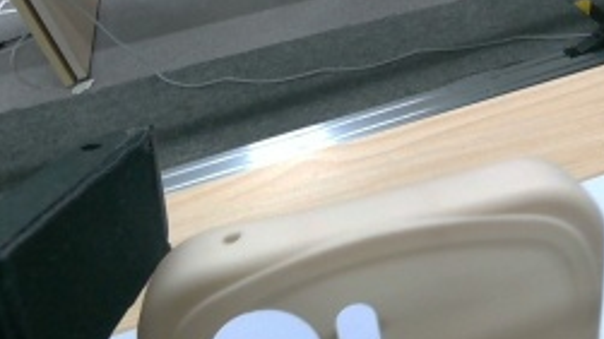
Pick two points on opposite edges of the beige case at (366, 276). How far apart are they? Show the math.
Real span ~ 7.5 cm
Edge pixels: (152, 276), (602, 276)
Span in the image = 602 - 152 = 450 px
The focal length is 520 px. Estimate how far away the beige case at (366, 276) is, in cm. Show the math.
Depth = focal length * real span / span in the image = 520 * 7.5 / 450 = 8.7 cm
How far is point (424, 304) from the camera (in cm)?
8.8
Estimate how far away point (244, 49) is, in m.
1.561
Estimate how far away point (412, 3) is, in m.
1.669
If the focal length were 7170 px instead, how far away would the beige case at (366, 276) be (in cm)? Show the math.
Depth = focal length * real span / span in the image = 7170 * 7.5 / 450 = 119.5 cm
